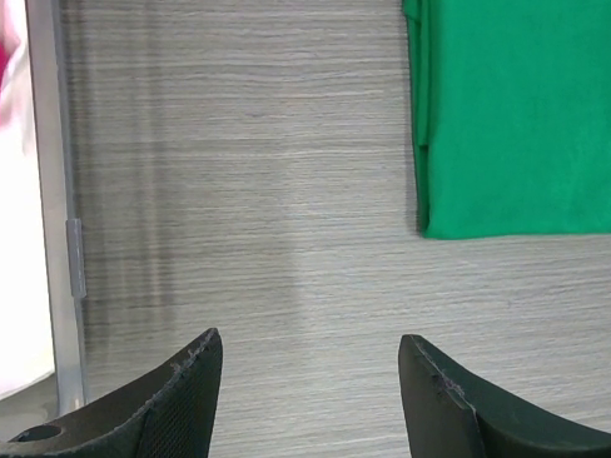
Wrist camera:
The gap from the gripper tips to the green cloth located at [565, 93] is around 28.8 centimetres.
